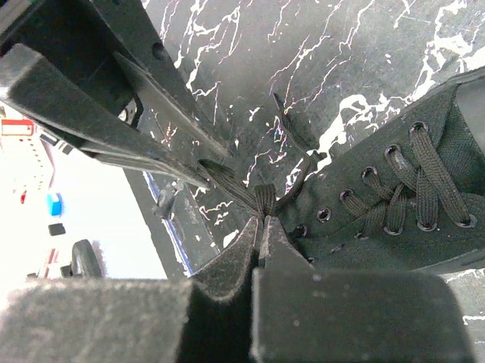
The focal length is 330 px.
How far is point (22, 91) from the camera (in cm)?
12.3
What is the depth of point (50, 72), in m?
0.129
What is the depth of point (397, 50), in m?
0.198
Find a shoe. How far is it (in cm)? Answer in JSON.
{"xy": [468, 183], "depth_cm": 14.1}
